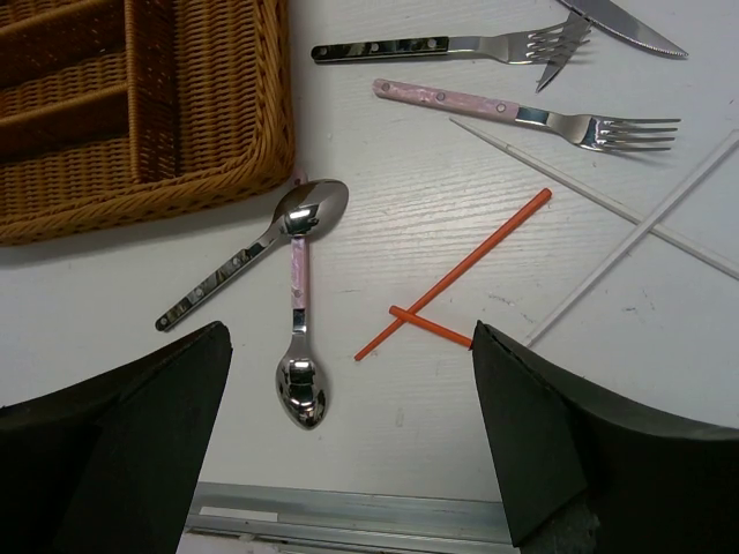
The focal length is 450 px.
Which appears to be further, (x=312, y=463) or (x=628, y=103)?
(x=312, y=463)

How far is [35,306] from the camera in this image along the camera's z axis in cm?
46.1

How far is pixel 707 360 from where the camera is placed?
283mm

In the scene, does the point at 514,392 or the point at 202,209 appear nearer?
the point at 514,392

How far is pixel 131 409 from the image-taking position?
88 millimetres

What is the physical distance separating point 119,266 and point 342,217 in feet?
0.757

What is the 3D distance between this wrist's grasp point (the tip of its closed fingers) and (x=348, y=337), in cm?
21.0

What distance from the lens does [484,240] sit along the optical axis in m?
0.330

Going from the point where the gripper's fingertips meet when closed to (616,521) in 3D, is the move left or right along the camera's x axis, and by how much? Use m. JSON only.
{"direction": "right", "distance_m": 0.043}

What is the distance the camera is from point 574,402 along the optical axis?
84 millimetres

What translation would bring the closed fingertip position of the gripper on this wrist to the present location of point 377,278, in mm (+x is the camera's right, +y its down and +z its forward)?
(12, -21, 204)

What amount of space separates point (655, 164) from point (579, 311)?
4.32 inches

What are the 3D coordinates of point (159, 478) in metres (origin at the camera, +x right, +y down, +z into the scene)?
(-0.047, 0.044, 0.100)

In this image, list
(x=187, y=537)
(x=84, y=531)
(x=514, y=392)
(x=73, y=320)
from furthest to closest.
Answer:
(x=73, y=320) > (x=187, y=537) > (x=514, y=392) > (x=84, y=531)

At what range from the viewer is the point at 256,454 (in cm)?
37.5

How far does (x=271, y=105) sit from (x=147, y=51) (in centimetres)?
15.0

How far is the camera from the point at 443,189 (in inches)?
13.46

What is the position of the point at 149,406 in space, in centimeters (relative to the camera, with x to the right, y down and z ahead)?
(-4.7, 2.6, 9.5)

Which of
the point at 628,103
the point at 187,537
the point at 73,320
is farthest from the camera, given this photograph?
the point at 73,320

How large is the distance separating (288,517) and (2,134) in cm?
43.8

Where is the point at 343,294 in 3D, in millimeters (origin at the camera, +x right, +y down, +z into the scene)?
(-21, 9, 361)

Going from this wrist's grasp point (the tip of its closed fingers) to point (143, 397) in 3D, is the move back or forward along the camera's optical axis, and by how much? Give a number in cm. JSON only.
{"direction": "back", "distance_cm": 5.7}

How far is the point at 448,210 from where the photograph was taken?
1.115 ft

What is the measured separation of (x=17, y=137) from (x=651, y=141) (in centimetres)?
54.8

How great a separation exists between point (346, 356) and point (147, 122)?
0.253 metres

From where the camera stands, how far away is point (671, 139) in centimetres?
29.7

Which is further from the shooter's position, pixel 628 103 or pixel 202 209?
pixel 202 209
